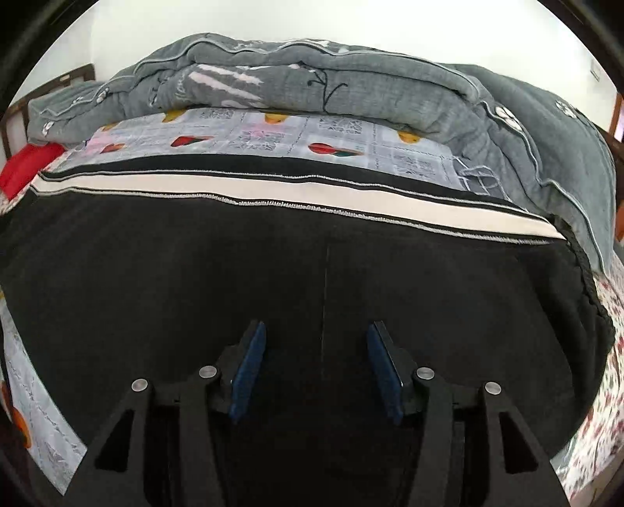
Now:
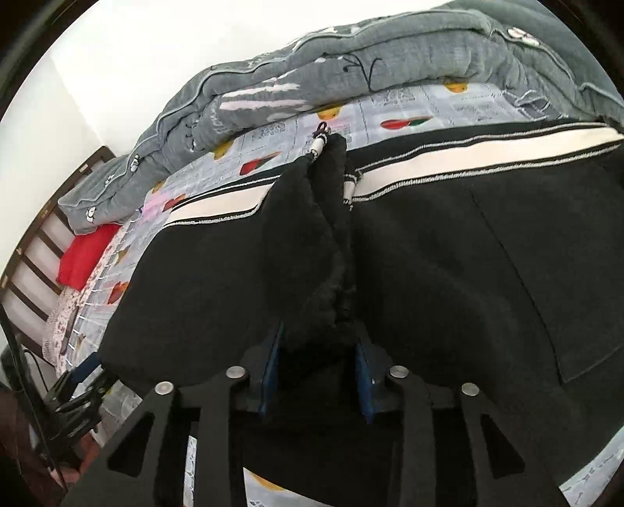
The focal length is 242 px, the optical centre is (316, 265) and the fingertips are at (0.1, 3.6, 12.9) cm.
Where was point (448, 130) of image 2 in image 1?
[364, 170]
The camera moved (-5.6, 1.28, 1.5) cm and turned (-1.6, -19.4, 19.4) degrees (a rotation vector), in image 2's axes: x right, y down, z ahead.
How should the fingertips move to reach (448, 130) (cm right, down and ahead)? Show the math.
Same point in image 1: (364, 170)
Lens distortion: too large to triangulate
Depth by eye ≈ 18.0 cm
Right of the camera ≈ 12.8 cm
Down from the camera ≈ -13.1 cm
From the fingertips = (right, down, depth) - fingertips = (12.8, -13.1, 18.0) - (0.1, 3.6, 12.9) = (12.7, -16.7, 5.1) cm
Is that point where the fingertips would close? no
